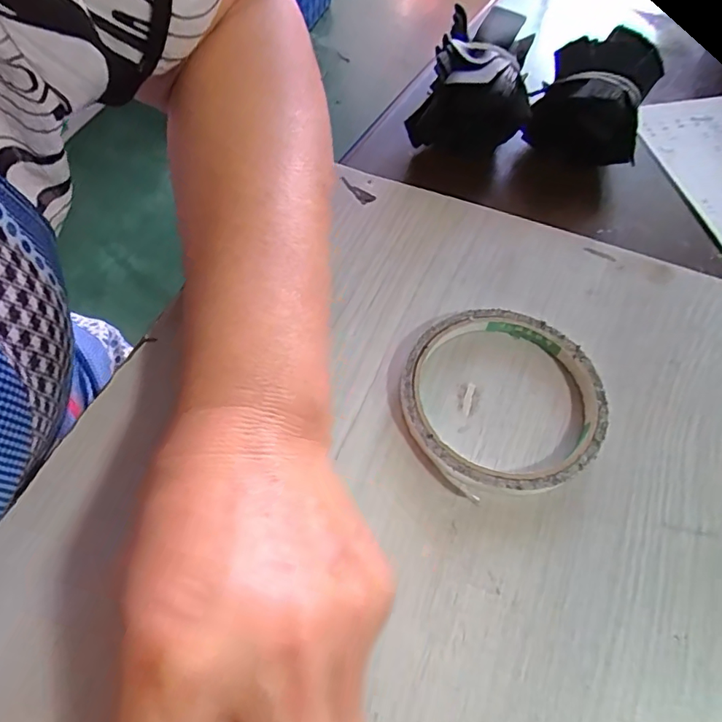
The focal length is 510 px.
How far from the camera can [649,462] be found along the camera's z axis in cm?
22.0

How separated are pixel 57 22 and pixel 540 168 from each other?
0.269 metres

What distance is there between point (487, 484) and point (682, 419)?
0.328 ft

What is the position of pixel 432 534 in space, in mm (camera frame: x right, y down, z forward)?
(29, 69, 205)

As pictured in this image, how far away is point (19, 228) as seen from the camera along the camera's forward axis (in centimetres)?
20.2

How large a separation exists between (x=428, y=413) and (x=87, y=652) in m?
0.157

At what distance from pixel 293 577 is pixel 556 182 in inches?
11.65

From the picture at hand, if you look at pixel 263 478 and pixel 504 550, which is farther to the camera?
pixel 504 550

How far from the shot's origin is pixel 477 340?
25.0 centimetres

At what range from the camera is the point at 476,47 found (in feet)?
0.980

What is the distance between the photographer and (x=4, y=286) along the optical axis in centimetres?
18.6

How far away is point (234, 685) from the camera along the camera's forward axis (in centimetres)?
12.0

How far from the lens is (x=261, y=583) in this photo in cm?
13.3

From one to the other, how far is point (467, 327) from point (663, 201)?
0.193 meters

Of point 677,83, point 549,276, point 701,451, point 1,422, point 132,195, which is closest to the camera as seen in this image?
point 1,422

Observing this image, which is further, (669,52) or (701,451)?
(669,52)

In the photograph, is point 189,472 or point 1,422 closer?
point 189,472

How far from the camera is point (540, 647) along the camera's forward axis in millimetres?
186

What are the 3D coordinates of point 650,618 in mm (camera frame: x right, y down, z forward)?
(108, 96, 191)

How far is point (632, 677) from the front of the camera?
0.181 metres

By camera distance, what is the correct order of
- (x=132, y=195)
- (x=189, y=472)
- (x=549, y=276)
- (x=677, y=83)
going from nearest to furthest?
(x=189, y=472) → (x=549, y=276) → (x=677, y=83) → (x=132, y=195)

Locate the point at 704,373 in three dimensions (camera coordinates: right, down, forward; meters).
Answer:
(0.164, 0.006, 0.246)

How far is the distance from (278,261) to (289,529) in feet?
0.333
